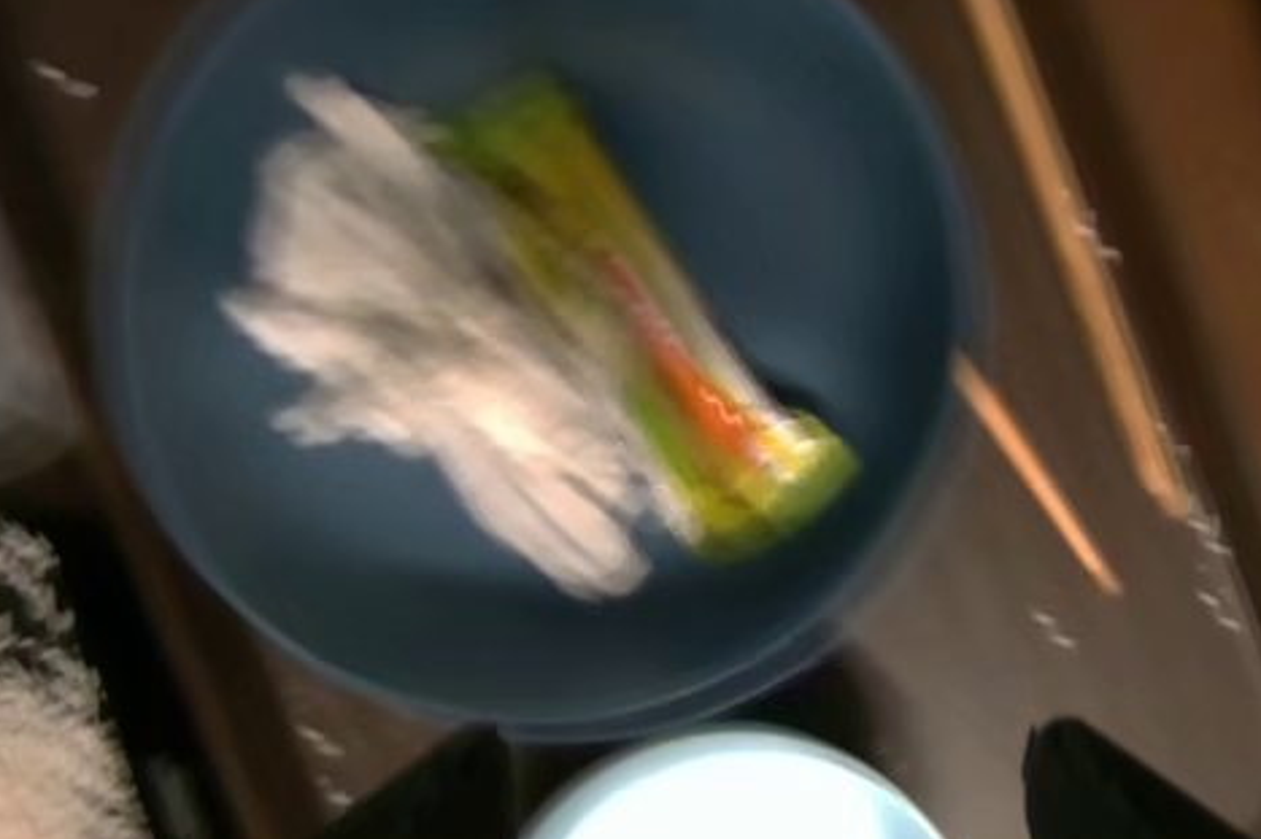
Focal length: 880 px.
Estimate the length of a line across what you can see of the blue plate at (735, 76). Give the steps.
Actual span ≈ 19.8 cm
Opposite edges: (98, 354), (949, 354)
Apparent span = 949 − 98 = 851 px
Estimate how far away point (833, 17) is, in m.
0.21
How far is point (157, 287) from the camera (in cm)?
20.3
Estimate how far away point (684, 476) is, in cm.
22.3
